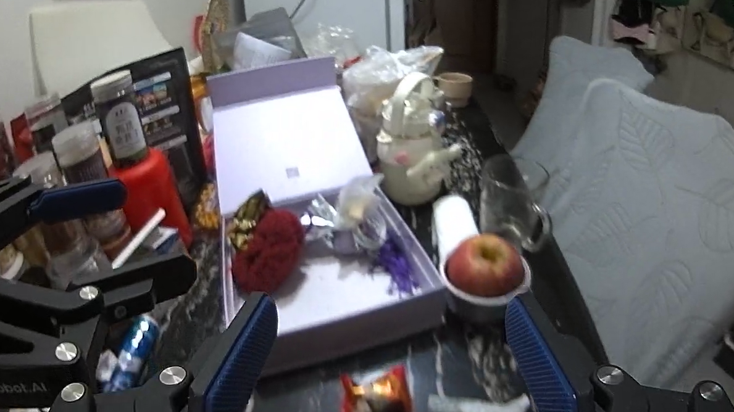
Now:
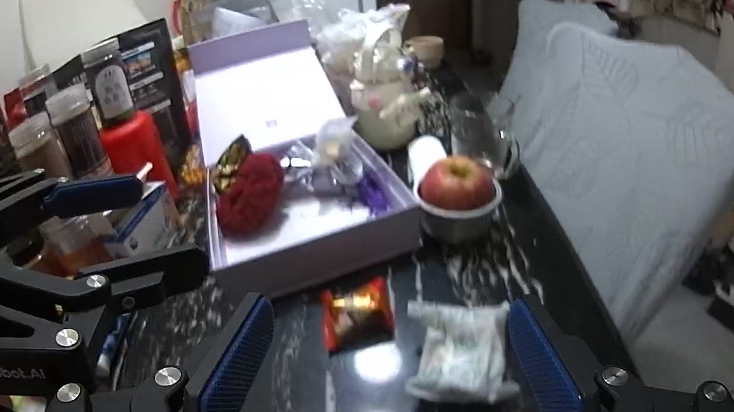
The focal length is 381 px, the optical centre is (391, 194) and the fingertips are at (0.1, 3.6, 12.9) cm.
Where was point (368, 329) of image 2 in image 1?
out of view
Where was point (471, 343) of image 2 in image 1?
out of view
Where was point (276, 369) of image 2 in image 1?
out of view
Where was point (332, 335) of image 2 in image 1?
out of view
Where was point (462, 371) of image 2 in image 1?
out of view
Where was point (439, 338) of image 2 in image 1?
out of view
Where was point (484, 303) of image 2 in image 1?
[504, 394]
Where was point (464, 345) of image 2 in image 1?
out of view
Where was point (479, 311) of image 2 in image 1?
out of view
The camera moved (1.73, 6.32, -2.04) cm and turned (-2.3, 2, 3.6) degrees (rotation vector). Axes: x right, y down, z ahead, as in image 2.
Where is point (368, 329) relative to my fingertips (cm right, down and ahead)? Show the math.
Match in image 1: out of view, so can't triangulate
Depth ≈ 32.8 cm
Right of the camera ≈ -2.1 cm
Down from the camera ≈ 12.2 cm
From the fingertips = (right, down, depth) - fingertips = (-2.1, 12.2, 32.8) - (0.1, 3.6, 12.9) = (-2.2, 8.6, 19.9) cm
Would closing now pinch that exact spot? no
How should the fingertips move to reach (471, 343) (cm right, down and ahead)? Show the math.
Match in image 1: out of view, so can't triangulate
Depth ≈ 26.7 cm
Right of the camera ≈ 6.0 cm
Down from the camera ≈ 11.3 cm
From the fingertips = (right, down, depth) - fingertips = (6.0, 11.3, 26.7) - (0.1, 3.6, 12.9) = (5.9, 7.7, 13.8) cm
Would closing now pinch that exact spot? no
